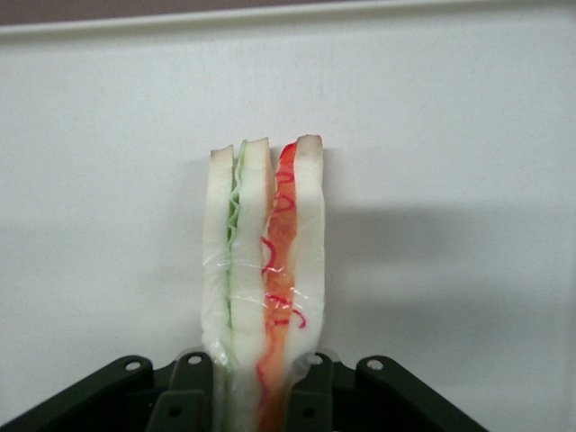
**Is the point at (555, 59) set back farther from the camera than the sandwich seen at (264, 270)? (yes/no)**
Yes

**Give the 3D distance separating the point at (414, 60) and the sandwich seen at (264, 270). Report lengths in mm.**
135

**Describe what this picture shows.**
A black two-fingered gripper holds a clear-wrapped item with white layers and green and orange-red fillings over a plain, pale surface with a raised rim.

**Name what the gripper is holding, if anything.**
A wrapped sandwich.

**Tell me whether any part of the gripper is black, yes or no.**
Yes, it is black.

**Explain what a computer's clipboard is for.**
It temporarily holds copied or cut data so that it can be pasted elsewhere.

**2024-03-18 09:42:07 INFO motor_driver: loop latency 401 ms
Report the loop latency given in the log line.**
401 ms

